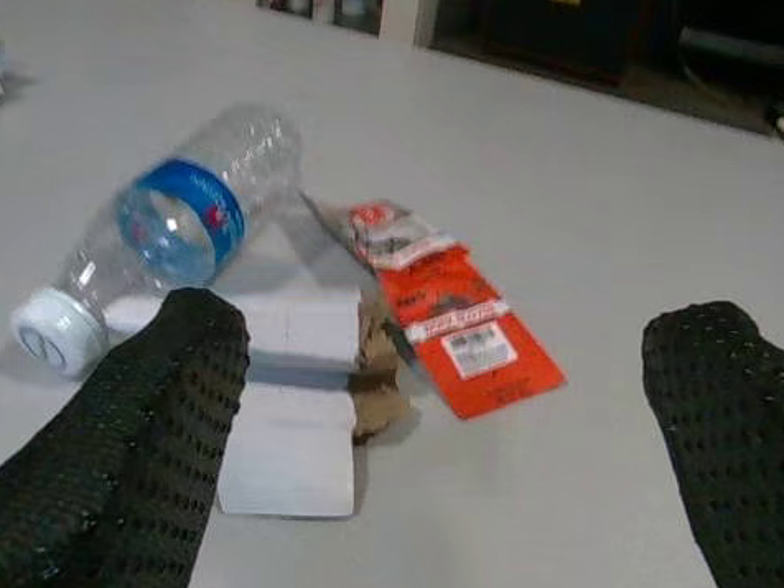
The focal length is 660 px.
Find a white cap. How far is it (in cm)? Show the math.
Pixel: (55, 326)
Endpoints: (35, 356), (84, 307)
Apparent size = √((84 - 35)² + (356 - 307)²) = 69 px
Real size ≈ 2.3 cm
Distance = focal length × real size / apparent size = 660 × 2.3 / 69 = 22.0 cm
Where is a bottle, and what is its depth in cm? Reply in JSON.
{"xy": [167, 234], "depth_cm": 26.2}
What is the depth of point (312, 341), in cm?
23.9
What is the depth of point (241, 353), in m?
0.097
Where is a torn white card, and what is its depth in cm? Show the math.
Pixel: (289, 453)
Endpoints: (286, 514), (288, 387)
Apparent size = √((288 - 286)² + (514 - 387)²) = 127 px
Real size ≈ 4.4 cm
Distance = focal length × real size / apparent size = 660 × 4.4 / 127 = 22.9 cm
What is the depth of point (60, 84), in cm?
46.3
